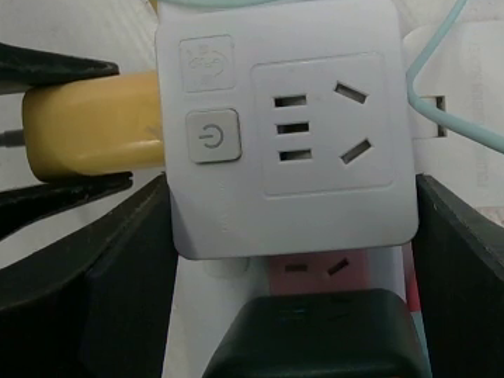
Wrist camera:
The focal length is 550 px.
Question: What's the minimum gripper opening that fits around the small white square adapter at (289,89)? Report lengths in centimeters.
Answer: Around 5.8 centimeters.

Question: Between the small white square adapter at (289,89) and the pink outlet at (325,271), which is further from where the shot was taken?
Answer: The pink outlet.

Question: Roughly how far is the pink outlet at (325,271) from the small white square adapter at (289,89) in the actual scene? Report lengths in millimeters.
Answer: Around 81 millimeters.

